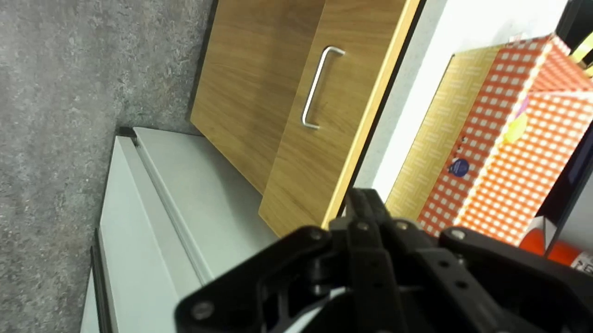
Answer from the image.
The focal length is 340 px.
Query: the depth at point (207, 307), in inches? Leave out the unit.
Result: 3.4
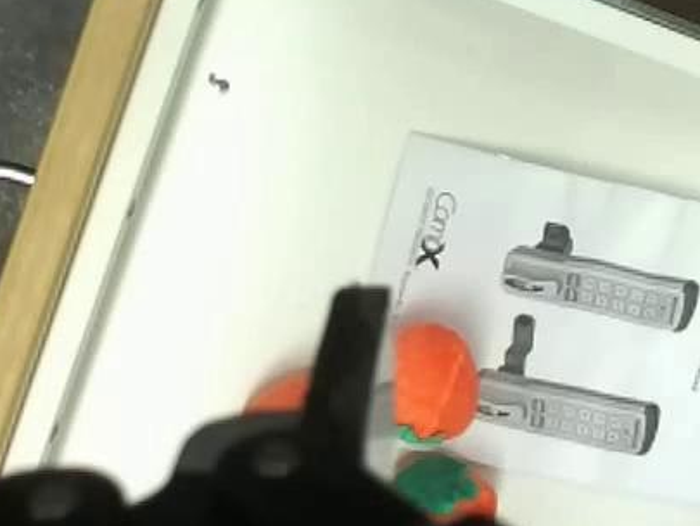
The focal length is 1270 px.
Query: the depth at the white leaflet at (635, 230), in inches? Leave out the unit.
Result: 22.8
